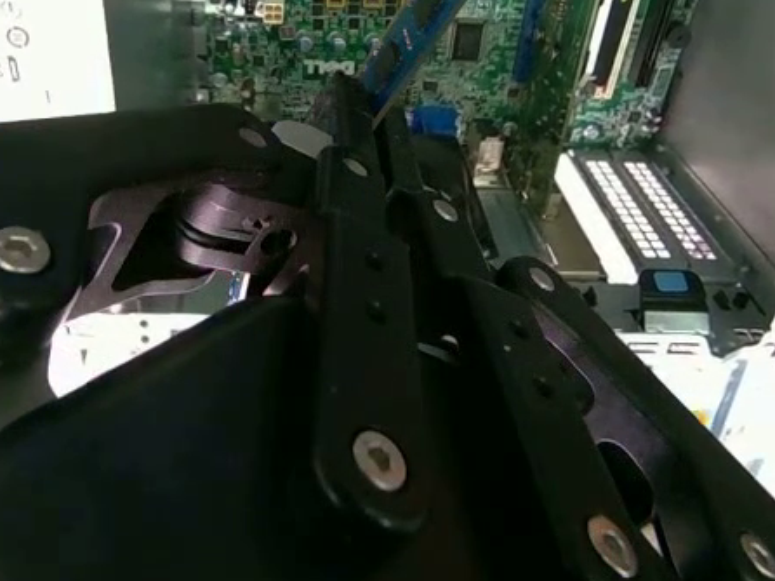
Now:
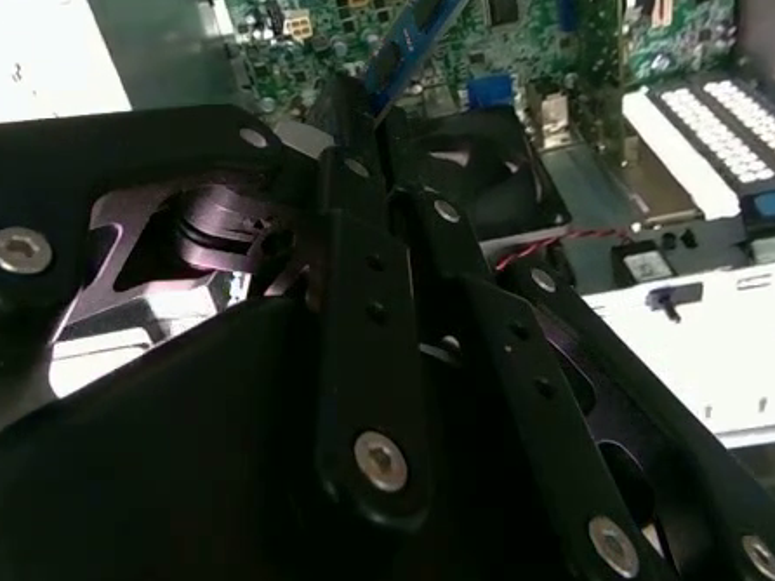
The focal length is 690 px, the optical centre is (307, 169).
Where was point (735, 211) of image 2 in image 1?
[634, 280]
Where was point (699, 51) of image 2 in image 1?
[625, 130]
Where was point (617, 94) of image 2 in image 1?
[555, 151]
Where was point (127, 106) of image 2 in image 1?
[103, 46]
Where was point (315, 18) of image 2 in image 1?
[288, 7]
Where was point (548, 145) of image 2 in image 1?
[477, 183]
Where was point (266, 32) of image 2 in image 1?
[238, 8]
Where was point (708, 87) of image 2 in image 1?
[627, 164]
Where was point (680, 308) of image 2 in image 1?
hidden
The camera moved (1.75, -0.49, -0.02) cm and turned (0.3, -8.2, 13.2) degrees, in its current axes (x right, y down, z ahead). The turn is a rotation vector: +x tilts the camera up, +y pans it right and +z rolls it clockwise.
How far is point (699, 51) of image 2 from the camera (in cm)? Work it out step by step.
Same point in image 1: (625, 130)
Lens distortion: small
Corrected for the turn = (625, 130) rotated by (-0.3, 8.2, -13.2) degrees = (734, 41)
Disparity in x = 734 − 699 = 35 px
Pixels from centre = 734 − 307 = 427 px
Depth = (focal length × move right − pixels from centre × move ahead) ÷ disparity = (690 × 1.75 − 427 × (-0.02)) ÷ 35 = (1207.5 − (-8.54)) ÷ 35 = 1216.04 ÷ 35 = 34.7 cm
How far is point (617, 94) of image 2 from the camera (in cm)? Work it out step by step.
Same point in image 1: (555, 151)
Lens distortion: small
Corrected for the turn = (555, 151) rotated by (-0.3, 8.2, -13.2) degrees = (661, 82)
Disparity in x = 661 − 617 = 44 px
Pixels from centre = 661 − 307 = 354 px
Depth = (focal length × move right − pixels from centre × move ahead) ÷ disparity = (690 × 1.75 − 354 × (-0.02)) ÷ 44 = (1207.5 − (-7.08)) ÷ 44 = 1214.58 ÷ 44 = 27.6 cm
